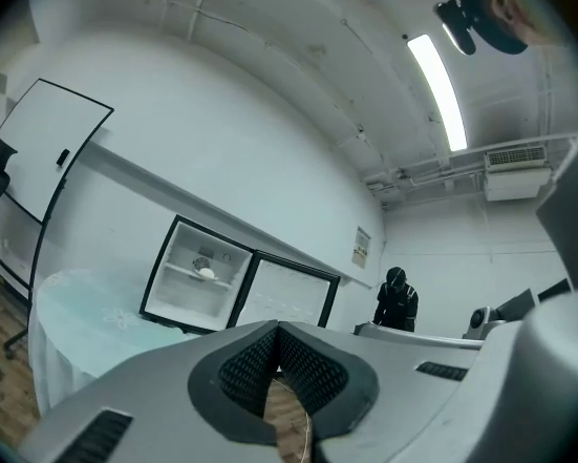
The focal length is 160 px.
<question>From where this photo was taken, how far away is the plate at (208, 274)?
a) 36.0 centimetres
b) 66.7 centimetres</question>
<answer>b) 66.7 centimetres</answer>
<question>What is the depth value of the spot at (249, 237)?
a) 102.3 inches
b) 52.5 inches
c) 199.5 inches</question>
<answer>b) 52.5 inches</answer>
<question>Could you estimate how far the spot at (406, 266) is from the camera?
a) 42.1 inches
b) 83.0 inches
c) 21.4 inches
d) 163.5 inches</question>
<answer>b) 83.0 inches</answer>
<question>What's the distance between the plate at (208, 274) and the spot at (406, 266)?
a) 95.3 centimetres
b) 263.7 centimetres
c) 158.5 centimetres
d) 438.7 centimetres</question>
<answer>b) 263.7 centimetres</answer>
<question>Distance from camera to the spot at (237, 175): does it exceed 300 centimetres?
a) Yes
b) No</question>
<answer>b) No</answer>
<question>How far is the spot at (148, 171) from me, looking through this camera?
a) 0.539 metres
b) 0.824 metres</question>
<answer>b) 0.824 metres</answer>
